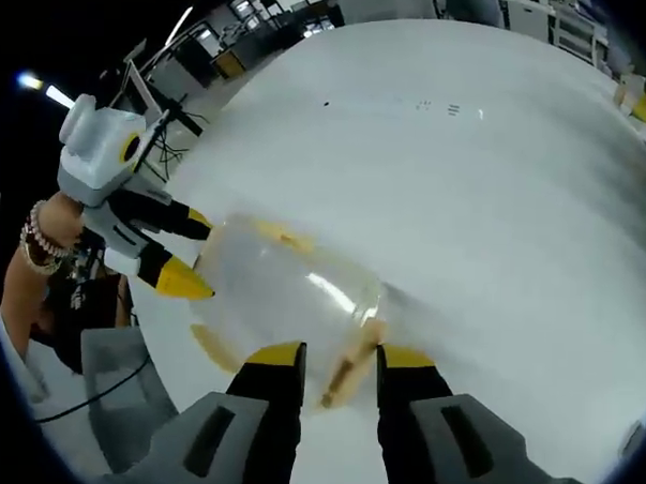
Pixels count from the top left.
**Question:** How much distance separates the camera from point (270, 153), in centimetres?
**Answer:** Measured from the camera, point (270, 153) is 34.9 centimetres away.

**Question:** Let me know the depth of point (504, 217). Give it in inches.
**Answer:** Point (504, 217) sits 6.3 inches from the camera.

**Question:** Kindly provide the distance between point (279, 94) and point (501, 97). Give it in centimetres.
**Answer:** distance from point (279, 94) to point (501, 97) is roughly 46.4 centimetres

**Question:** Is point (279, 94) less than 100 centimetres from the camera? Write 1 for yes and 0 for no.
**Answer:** 1

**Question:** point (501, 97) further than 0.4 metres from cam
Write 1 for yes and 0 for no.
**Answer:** 0

